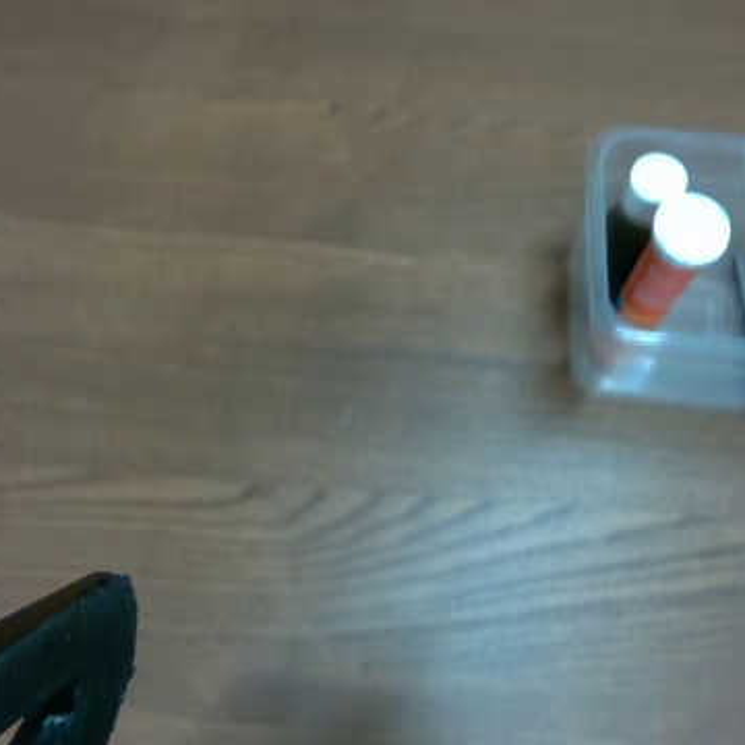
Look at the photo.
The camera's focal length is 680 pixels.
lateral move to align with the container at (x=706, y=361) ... right 133 mm
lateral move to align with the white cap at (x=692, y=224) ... right 106 mm
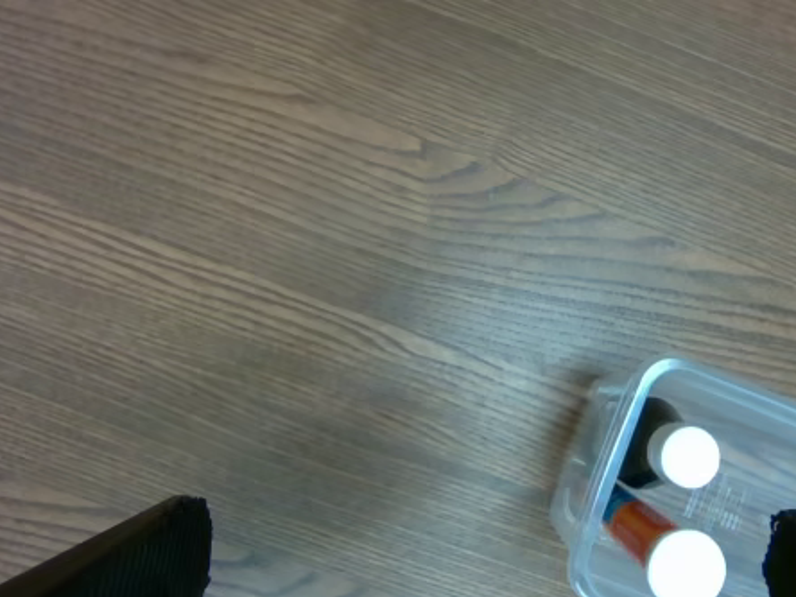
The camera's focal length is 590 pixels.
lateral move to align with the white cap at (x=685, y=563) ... right 86 mm
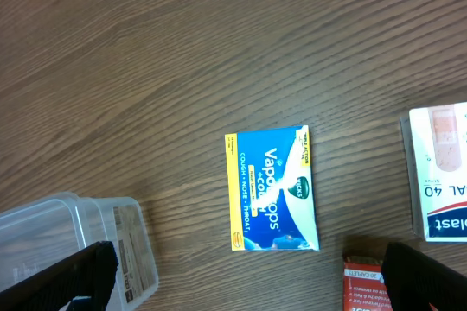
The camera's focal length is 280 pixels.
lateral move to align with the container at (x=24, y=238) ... left 296 mm
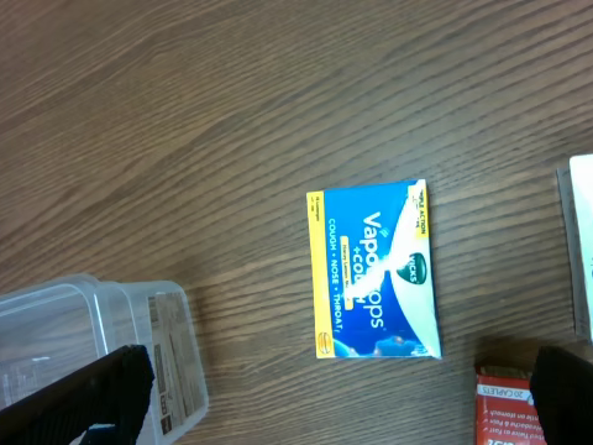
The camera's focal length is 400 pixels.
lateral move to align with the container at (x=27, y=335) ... left 288 mm
